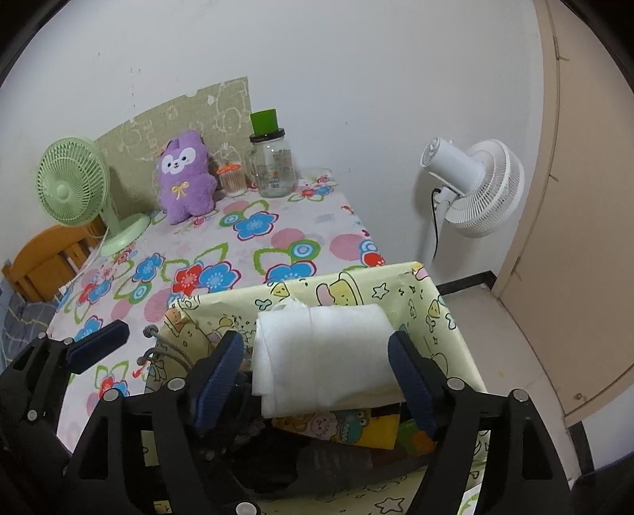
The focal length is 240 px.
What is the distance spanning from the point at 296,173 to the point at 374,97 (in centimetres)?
29.3

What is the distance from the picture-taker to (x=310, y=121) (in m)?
0.523

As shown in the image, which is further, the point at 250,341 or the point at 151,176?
the point at 151,176

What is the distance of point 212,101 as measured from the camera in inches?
17.40

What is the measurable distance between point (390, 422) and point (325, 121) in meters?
0.618

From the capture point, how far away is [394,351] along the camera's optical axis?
10.1 cm

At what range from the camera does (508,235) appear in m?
0.891

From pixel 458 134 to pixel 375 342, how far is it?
755mm

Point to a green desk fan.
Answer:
(75, 178)

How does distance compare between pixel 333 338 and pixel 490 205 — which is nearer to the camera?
pixel 333 338

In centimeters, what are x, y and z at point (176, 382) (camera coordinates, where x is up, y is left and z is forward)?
(-4.1, 5.1, 7.3)

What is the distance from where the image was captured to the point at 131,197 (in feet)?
1.770

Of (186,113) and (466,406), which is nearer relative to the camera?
(466,406)

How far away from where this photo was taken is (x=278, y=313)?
0.479ft

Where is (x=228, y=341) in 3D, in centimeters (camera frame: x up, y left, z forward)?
(-3.2, 4.0, 10.4)

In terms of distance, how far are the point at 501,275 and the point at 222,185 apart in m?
1.293

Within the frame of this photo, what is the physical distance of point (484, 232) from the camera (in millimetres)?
487

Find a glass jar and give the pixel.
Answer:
(274,166)

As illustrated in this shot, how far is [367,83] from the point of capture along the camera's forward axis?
0.466m
